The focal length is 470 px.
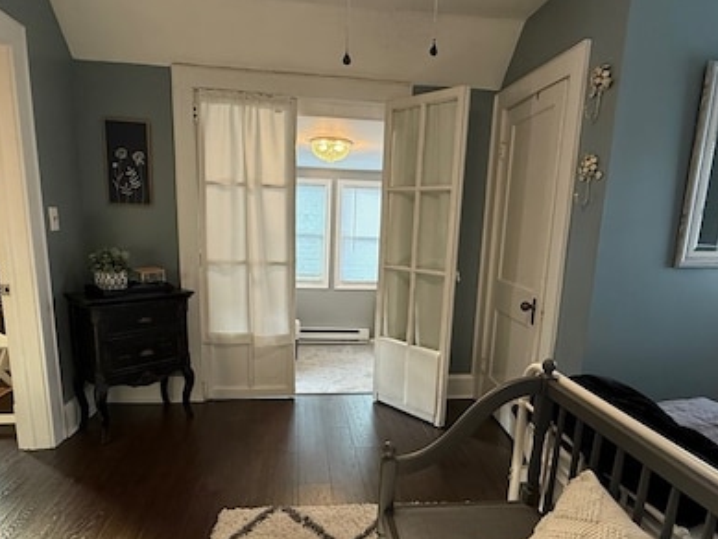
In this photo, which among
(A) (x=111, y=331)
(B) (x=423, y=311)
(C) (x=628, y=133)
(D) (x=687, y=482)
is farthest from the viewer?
(B) (x=423, y=311)

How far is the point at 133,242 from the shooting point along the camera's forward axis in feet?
10.5

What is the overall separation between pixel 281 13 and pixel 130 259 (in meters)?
1.81

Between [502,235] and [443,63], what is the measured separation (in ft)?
3.86

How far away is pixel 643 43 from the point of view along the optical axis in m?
2.06

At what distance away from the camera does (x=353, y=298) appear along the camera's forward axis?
5.68 meters

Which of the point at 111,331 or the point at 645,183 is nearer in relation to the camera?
the point at 645,183

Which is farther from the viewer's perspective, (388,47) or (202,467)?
(388,47)

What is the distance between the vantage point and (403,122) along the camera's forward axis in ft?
10.6

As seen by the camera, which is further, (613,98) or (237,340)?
(237,340)

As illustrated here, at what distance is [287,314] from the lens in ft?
11.2

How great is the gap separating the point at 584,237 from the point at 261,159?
209 centimetres

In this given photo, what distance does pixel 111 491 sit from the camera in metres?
2.17

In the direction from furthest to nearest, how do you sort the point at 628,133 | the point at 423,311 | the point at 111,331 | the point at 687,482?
1. the point at 423,311
2. the point at 111,331
3. the point at 628,133
4. the point at 687,482

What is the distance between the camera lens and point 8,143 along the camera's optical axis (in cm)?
235

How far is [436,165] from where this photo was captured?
121 inches

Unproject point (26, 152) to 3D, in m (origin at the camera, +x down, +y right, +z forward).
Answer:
(-0.56, -1.65, 2.41)

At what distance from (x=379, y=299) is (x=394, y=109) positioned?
1.30m

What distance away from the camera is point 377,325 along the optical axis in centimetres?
346

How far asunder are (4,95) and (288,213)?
5.31ft

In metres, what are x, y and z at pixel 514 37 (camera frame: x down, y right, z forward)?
(-1.41, 0.96, 3.05)

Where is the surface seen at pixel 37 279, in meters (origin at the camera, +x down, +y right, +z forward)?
(0.07, -1.65, 2.43)

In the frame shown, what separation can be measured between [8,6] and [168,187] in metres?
1.15
